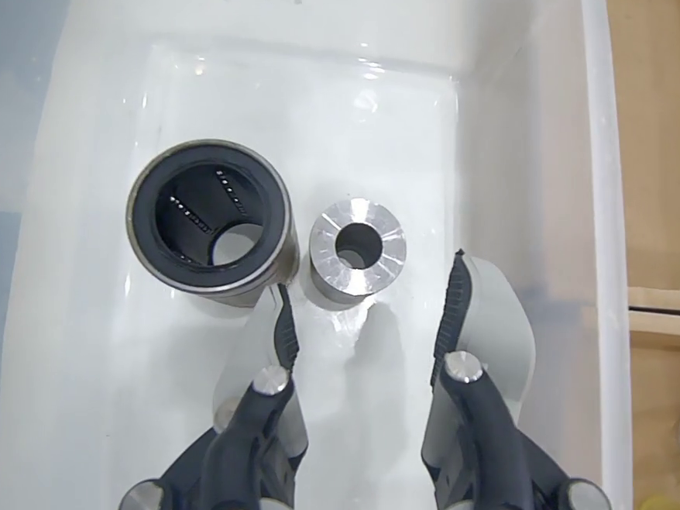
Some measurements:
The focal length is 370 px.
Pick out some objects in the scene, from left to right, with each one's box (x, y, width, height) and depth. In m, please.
1. silver metal cylinder: [126, 140, 174, 166], 0.161 m
2. silver metal cylinder: [309, 198, 98, 106], 0.157 m

